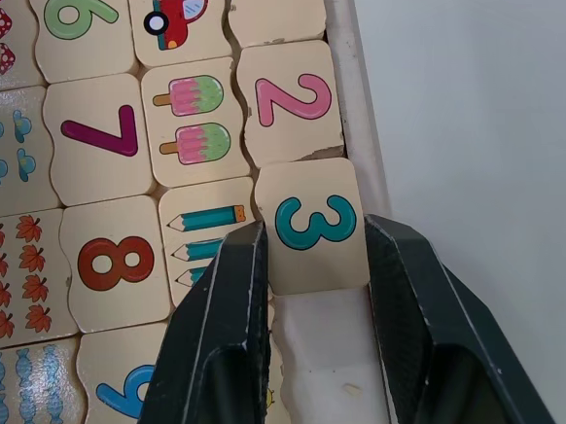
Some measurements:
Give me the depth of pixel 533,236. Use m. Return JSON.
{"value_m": 0.115}

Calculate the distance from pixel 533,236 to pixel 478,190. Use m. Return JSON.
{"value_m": 0.022}

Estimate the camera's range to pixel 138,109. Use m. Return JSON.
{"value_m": 0.108}

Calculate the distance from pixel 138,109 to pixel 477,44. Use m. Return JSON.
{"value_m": 0.104}

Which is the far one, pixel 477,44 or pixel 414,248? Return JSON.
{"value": "pixel 477,44"}

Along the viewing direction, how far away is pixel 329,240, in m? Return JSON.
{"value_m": 0.098}

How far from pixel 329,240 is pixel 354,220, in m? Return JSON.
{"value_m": 0.008}

